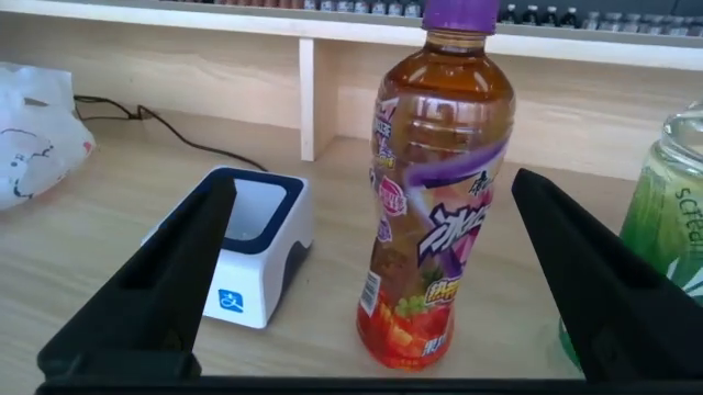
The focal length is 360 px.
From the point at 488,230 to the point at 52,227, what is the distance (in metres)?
0.445

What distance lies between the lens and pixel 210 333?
0.865 ft

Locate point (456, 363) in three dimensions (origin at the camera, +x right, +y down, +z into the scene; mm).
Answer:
(74, 116, 250)

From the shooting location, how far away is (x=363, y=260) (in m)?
0.335

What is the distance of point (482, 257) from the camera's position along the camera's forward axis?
0.346m

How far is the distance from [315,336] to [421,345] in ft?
0.269

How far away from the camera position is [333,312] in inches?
11.20

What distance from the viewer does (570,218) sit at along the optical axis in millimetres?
97

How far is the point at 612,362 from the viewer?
3.01 inches

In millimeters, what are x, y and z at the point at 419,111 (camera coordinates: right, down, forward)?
(29, -36, 147)

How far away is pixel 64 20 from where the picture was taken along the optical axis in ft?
1.998

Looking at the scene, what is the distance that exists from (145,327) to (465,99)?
130 mm

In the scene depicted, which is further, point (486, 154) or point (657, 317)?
point (486, 154)

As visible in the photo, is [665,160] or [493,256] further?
[493,256]

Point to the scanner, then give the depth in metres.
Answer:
(252, 247), 0.252 metres

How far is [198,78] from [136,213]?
317 millimetres

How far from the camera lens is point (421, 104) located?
0.481 ft

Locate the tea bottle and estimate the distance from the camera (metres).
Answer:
(436, 188), 0.157 metres

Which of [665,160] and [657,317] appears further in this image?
[665,160]
